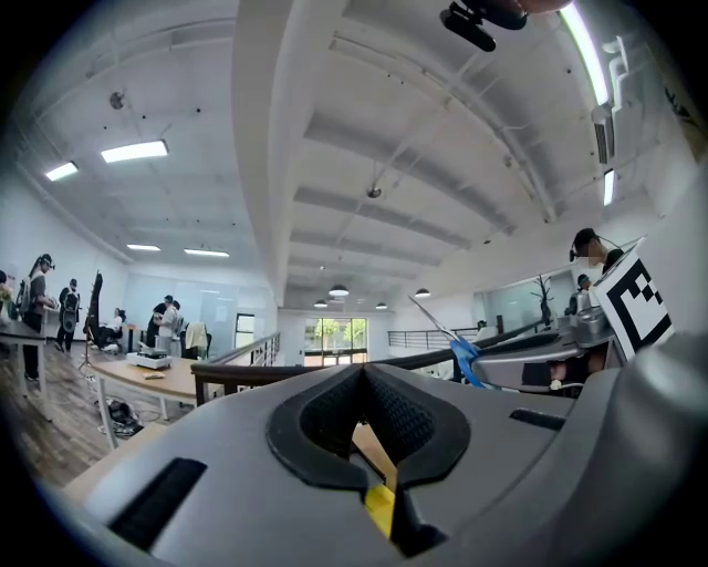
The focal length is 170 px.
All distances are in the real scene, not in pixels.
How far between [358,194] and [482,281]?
16.375ft

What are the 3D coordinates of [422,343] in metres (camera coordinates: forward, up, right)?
(6.266, -2.476, 2.629)

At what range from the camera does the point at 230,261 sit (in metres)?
4.650

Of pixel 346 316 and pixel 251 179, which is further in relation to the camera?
pixel 346 316

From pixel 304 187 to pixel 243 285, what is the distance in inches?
146.55

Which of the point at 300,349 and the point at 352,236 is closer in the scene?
the point at 352,236

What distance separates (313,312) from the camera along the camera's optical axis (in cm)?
668.9

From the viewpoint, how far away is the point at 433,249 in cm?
575.2

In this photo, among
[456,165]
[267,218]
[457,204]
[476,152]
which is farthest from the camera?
[457,204]

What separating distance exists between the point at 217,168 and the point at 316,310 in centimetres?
569.8

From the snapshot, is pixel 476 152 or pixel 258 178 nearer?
pixel 258 178

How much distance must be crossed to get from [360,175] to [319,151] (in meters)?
0.883

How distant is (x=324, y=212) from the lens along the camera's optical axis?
3816 millimetres

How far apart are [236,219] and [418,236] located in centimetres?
522.7

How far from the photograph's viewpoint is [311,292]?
688.0 centimetres

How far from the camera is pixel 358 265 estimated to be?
6.413m

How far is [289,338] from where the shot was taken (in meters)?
6.199

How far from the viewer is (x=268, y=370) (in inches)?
24.98

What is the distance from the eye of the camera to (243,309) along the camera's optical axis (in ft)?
16.578

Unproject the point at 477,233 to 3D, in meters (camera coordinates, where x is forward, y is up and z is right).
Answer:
(4.660, 1.616, 3.937)

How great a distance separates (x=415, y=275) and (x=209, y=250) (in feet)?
24.733

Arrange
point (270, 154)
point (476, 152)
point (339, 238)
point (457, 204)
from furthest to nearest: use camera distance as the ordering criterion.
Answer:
point (339, 238), point (457, 204), point (476, 152), point (270, 154)

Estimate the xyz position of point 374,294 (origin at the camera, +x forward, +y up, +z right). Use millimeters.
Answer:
(7447, -518, 796)
